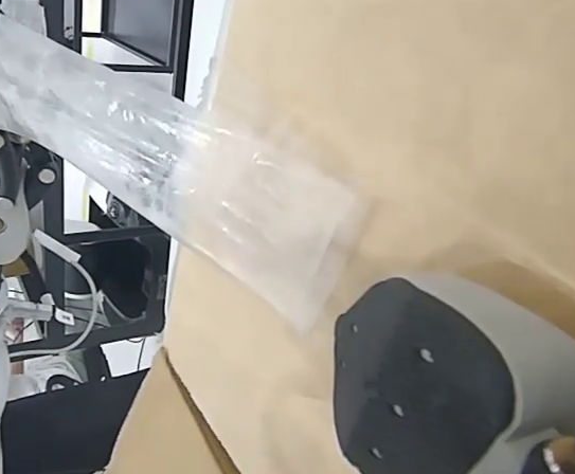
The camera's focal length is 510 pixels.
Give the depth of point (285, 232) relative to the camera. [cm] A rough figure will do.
13 cm
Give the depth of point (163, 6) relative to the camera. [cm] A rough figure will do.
154 cm
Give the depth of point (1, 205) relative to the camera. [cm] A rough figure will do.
23 cm
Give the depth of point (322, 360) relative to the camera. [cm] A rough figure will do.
13 cm
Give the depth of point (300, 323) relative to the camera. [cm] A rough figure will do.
13 cm
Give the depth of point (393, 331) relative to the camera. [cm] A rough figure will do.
9 cm
